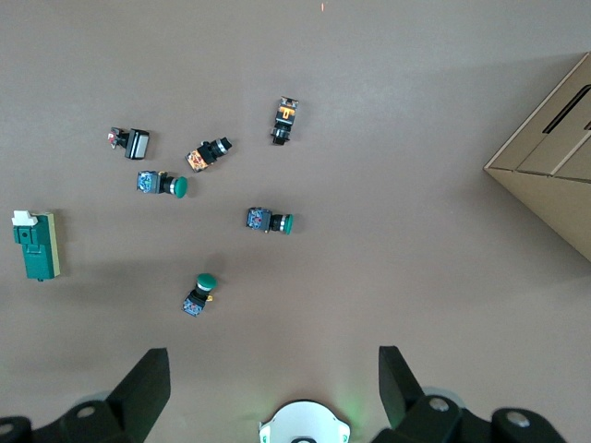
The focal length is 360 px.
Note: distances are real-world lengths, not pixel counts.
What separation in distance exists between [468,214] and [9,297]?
89.4cm

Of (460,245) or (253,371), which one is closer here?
(460,245)

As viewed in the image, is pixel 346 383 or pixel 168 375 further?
pixel 346 383

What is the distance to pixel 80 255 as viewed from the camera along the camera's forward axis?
67.5cm

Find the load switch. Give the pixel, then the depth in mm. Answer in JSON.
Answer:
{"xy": [37, 244], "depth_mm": 626}

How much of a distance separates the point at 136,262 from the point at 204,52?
40.0cm

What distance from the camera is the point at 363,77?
598 mm

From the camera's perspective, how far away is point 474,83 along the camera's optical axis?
0.598 m

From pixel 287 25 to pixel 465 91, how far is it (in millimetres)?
319

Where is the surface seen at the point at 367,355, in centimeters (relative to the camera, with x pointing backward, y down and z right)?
(-71.5, 26.7, 13.9)

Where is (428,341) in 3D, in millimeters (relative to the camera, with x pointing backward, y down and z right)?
(-707, 237, 261)

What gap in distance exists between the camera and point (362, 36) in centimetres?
58.4

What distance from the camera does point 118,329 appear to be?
0.709 m

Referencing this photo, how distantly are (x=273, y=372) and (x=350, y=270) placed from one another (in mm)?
266

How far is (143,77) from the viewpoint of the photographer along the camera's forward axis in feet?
1.978

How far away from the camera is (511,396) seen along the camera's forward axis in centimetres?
73.1

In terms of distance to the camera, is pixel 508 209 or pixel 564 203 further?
pixel 508 209

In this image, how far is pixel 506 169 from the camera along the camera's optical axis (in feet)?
1.847
